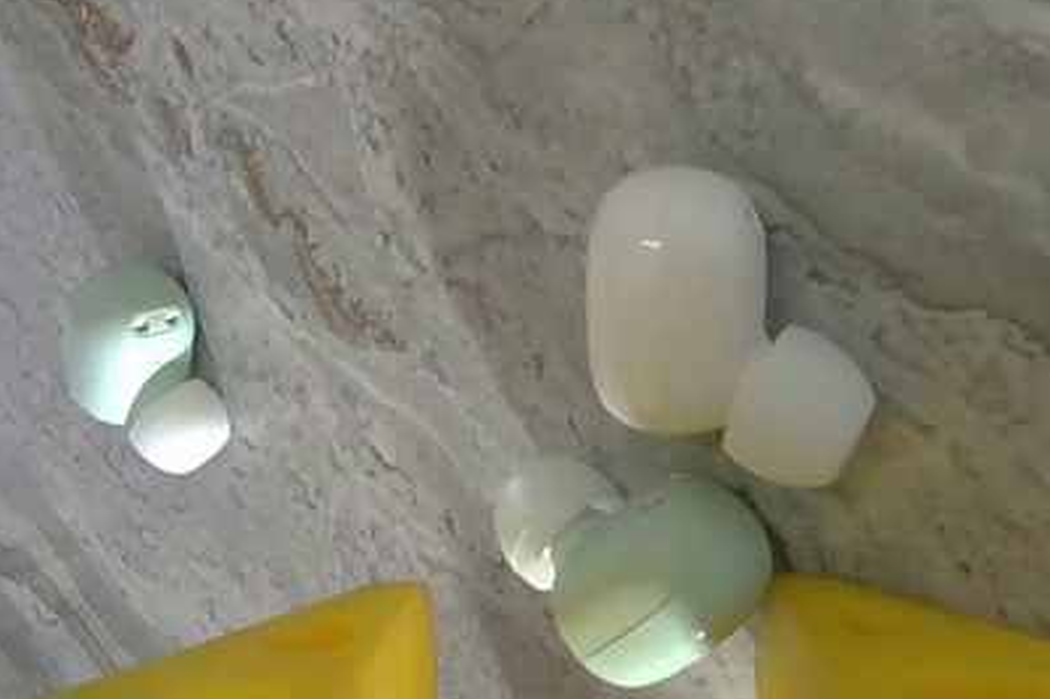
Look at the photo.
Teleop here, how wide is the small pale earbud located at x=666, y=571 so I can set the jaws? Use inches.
0.7
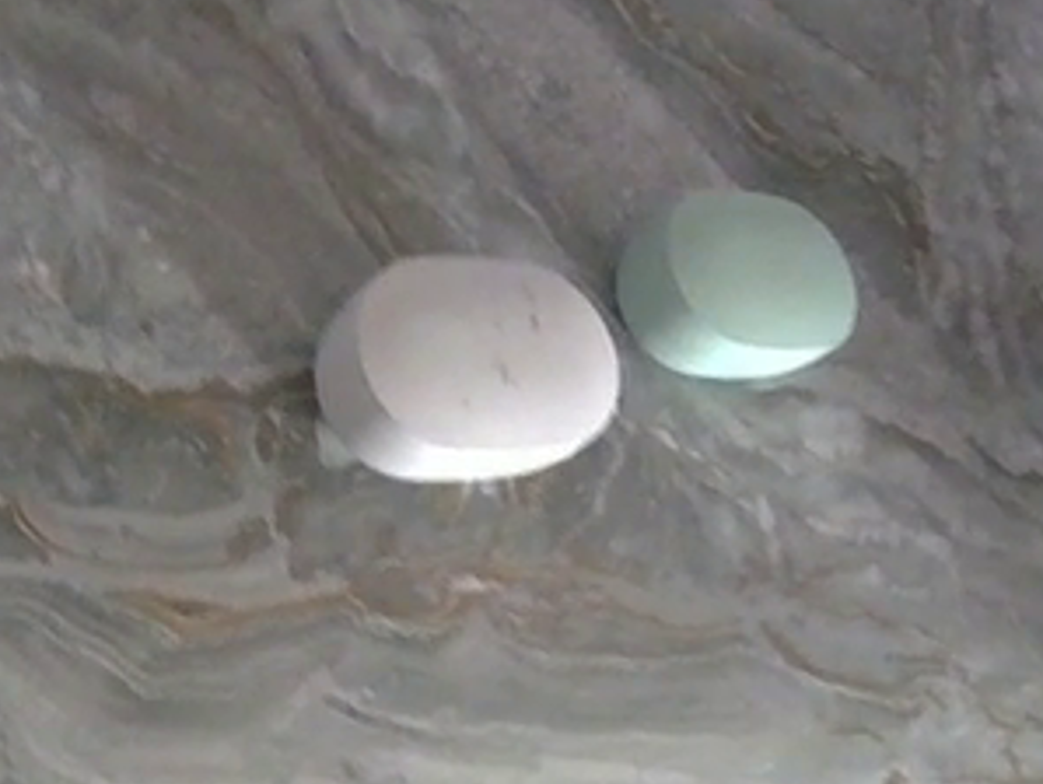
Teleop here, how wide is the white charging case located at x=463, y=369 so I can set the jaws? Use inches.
2.3
